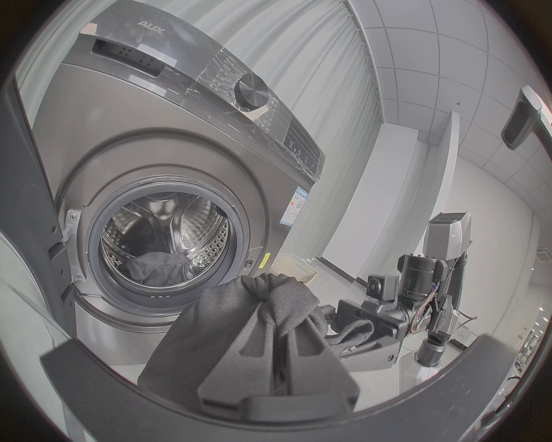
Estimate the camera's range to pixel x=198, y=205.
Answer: 53.0 centimetres.
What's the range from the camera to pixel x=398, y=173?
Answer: 202.8 centimetres.
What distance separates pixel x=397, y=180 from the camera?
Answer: 202.8 centimetres.
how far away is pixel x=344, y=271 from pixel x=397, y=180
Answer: 176.9 centimetres.
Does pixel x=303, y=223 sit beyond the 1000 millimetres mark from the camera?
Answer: Yes.
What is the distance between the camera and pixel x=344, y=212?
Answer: 242.1 centimetres.
